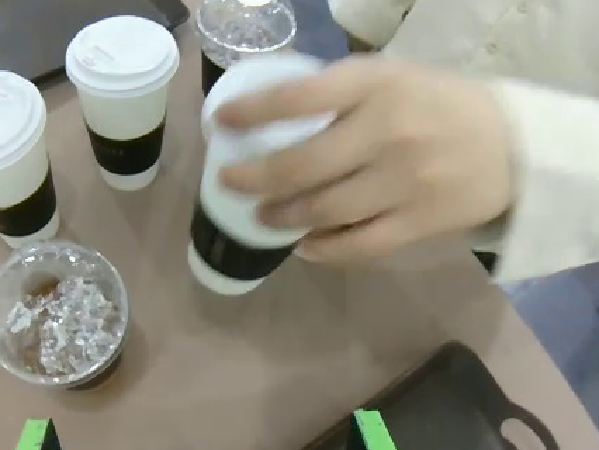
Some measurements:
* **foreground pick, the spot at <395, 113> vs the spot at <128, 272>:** The spot at <395, 113>.
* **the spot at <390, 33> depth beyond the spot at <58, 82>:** 0.12 metres.
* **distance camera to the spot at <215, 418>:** 0.40 metres.
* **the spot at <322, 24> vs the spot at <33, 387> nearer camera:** The spot at <33, 387>.
